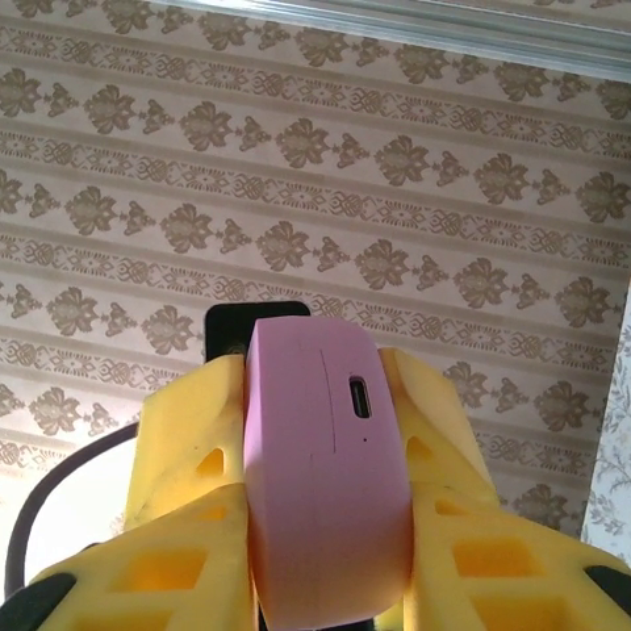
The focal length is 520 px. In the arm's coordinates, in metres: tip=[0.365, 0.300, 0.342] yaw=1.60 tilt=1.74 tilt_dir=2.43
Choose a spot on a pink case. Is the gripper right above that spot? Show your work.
Pink case: at (325, 467)
Spot straight below the gripper: (328, 510)
Offset right in the image ≈ 0.006 m
Offset up in the image ≈ -0.018 m, after correcting for the viewing angle (in raw pixels, the point is above the landing spot)
Image right, in the arm's axes = (cos(yaw), sin(yaw)) = (cos(1.60), sin(1.60)) = (-0.029, 1.000)
Image up, in the arm's axes = (-sin(yaw), cos(yaw)) = (-1.000, -0.029)
Move = offset right · image right + offset up · image up = 0.006 · (-0.029, 1.000) + (-0.018) · (-1.000, -0.029) = (0.018, 0.007) m
Goal = tip + move = (0.365, 0.300) + (0.018, 0.007) = (0.383, 0.307) m
Distance to move = √(0.018² + 0.007²) = 0.019 m
Lined up (within 0.02 m)? 0.019 < 0.02, so yes
